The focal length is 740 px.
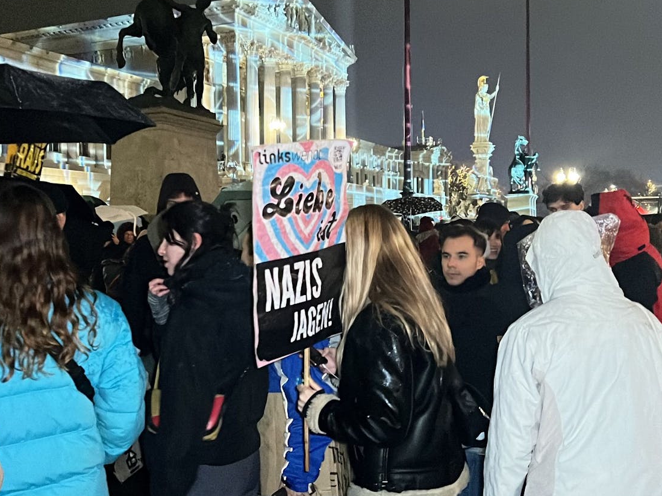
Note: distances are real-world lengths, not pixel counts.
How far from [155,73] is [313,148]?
151ft

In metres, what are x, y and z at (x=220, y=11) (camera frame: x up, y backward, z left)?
(15.13, -47.02, 7.09)

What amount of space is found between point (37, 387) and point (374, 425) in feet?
3.79

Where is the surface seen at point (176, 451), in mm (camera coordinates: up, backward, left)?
(-730, -2624, 554)

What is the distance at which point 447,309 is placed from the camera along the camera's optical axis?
153 inches

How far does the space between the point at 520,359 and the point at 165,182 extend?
9.91 ft

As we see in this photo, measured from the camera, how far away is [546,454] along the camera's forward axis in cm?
263

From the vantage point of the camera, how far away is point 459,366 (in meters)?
3.80

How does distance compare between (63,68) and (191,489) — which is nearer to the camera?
(191,489)

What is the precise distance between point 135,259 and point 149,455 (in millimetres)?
1791

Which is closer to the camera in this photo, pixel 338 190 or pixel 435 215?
pixel 338 190

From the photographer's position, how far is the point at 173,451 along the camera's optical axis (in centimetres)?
262

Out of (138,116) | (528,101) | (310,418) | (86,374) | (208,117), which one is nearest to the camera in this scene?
(86,374)

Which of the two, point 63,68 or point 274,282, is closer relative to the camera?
point 274,282

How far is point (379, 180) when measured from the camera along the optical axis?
70.9 meters

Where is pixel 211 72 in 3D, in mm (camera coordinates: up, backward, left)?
(11229, -46968, 7665)

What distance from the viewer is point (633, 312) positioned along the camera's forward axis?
8.83 ft

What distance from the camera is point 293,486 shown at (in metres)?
3.16

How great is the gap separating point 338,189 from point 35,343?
4.75ft

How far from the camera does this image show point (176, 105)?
31.6ft

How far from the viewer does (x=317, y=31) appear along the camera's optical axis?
59.2 meters

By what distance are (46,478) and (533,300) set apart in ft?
6.59

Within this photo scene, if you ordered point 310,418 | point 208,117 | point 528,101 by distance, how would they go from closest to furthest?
point 310,418, point 208,117, point 528,101
